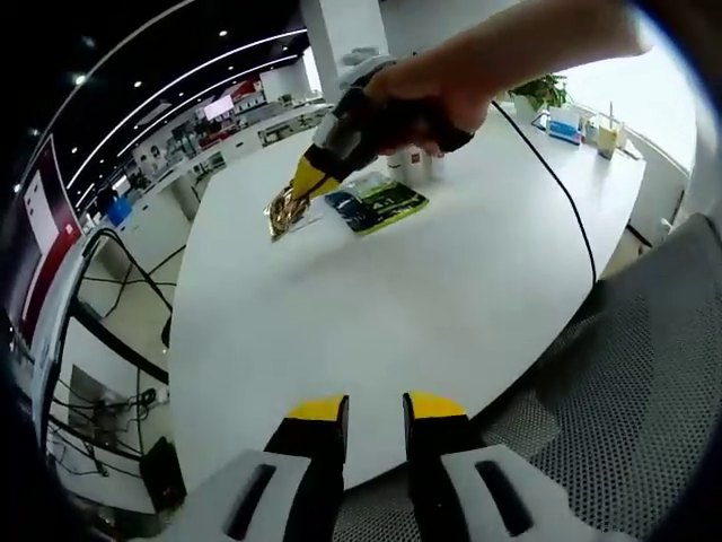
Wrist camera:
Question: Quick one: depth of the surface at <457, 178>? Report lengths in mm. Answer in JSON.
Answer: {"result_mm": 350}

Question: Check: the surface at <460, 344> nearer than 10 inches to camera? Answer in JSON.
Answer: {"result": true}

